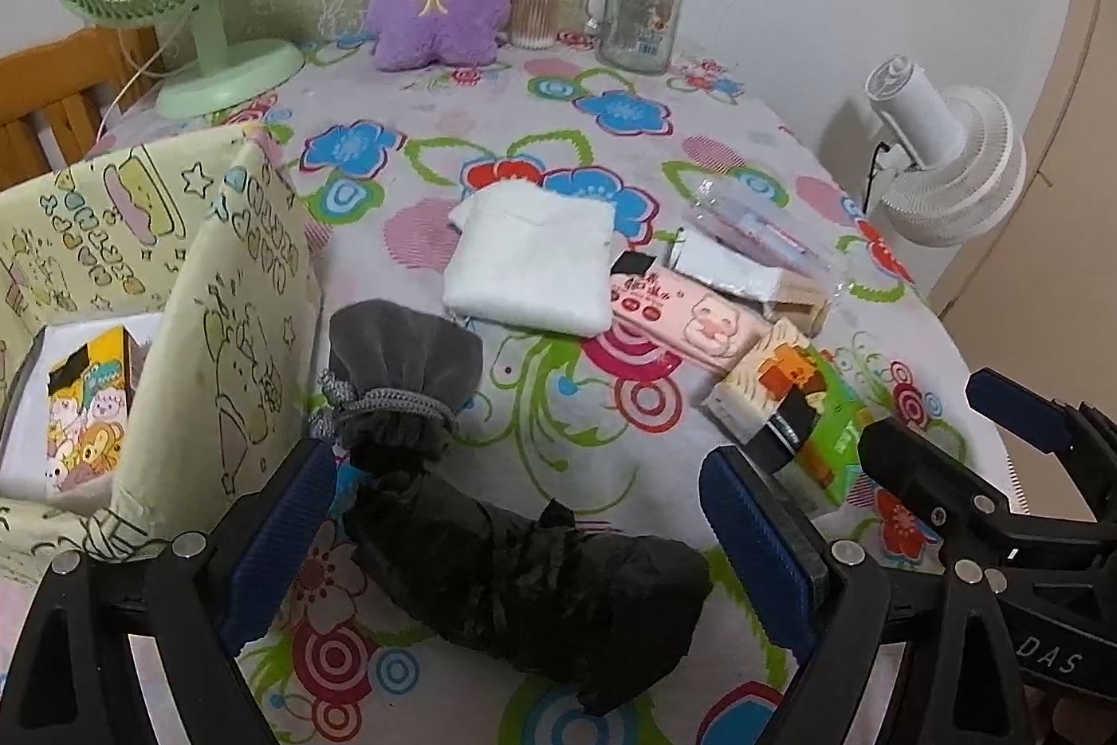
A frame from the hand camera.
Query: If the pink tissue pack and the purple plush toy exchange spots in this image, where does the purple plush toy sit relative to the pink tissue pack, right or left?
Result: right
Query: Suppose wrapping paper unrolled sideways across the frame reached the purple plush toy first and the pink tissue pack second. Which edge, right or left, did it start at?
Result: left
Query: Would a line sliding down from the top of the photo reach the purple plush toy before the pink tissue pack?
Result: yes
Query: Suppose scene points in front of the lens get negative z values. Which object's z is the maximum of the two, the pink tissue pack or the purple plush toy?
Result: the pink tissue pack
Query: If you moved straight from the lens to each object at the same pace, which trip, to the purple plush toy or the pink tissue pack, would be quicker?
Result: the pink tissue pack
